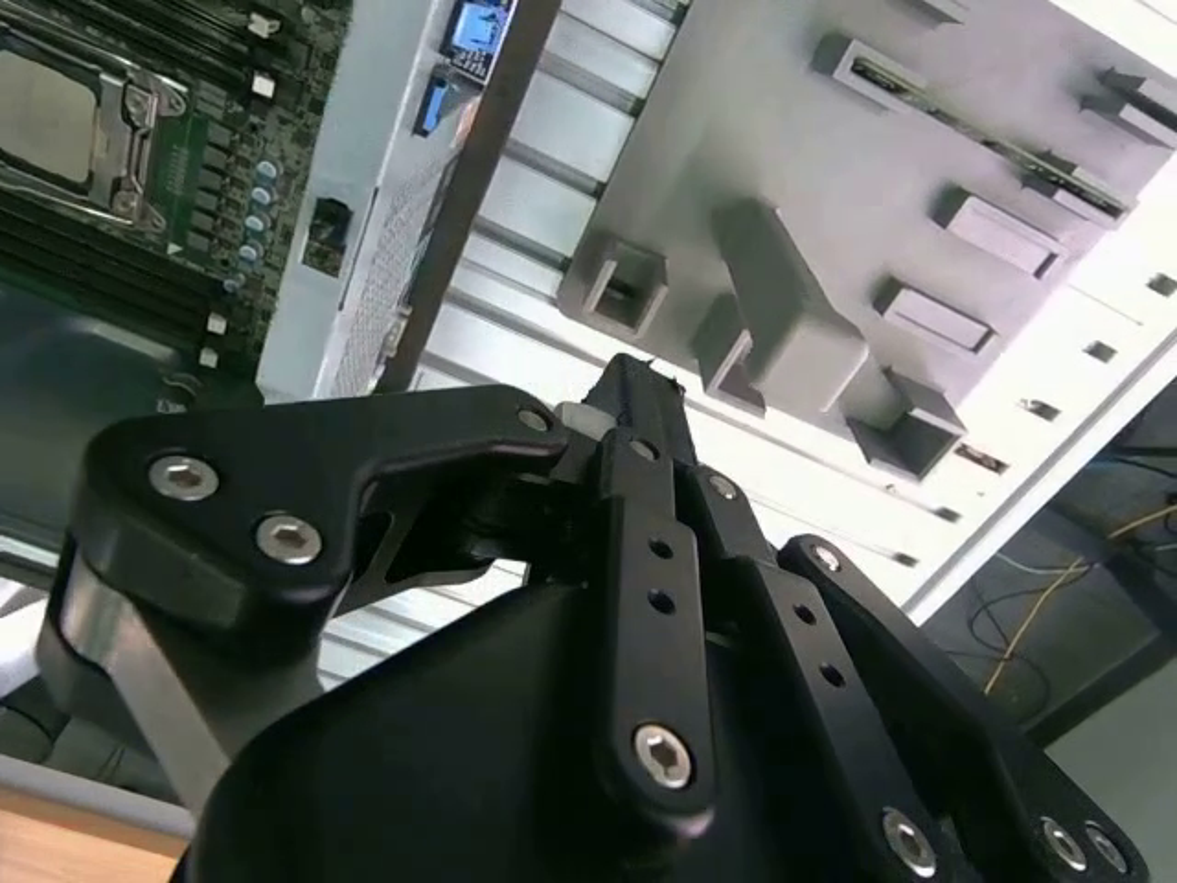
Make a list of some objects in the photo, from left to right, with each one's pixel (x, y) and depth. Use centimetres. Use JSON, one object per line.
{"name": "green computer motherboard", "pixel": [157, 155], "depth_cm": 31.8}
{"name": "metal server chassis", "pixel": [670, 692], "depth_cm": 7.2}

